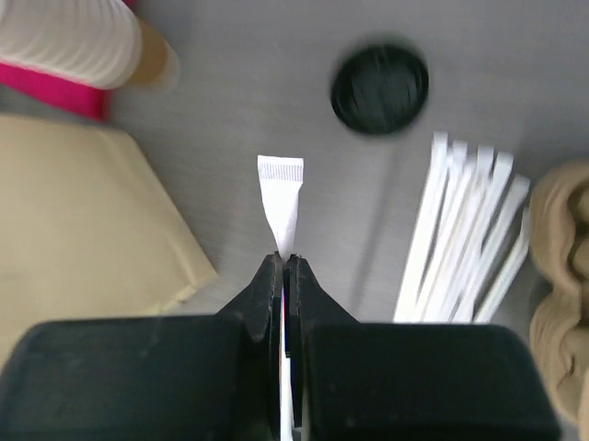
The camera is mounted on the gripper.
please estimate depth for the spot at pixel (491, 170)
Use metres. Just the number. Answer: 0.346
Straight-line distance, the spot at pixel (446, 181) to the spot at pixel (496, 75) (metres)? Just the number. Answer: 0.108
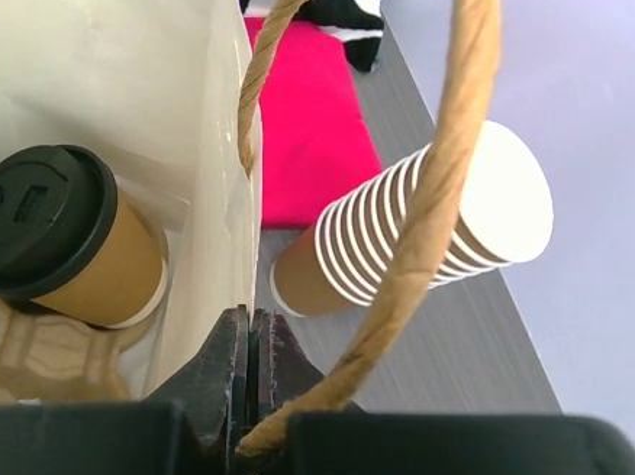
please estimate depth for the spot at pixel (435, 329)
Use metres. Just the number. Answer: 0.603
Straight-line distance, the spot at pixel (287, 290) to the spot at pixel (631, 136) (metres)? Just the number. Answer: 0.373
